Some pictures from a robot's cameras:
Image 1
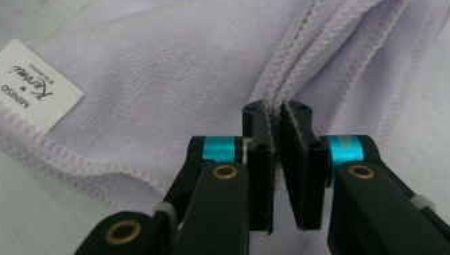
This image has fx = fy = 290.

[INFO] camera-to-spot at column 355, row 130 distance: 127mm
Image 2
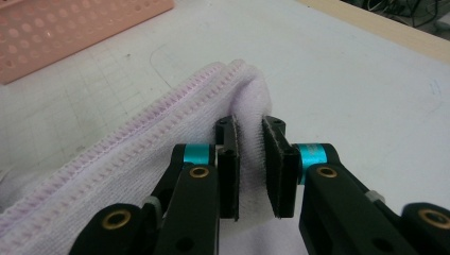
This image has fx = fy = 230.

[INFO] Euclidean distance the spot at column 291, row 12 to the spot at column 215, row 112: 261mm
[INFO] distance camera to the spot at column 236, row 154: 78mm
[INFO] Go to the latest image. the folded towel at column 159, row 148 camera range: 124mm
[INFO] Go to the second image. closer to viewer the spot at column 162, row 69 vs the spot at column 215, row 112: the spot at column 215, row 112
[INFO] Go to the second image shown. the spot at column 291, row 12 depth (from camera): 326mm
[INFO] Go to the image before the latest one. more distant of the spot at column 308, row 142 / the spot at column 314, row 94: the spot at column 314, row 94
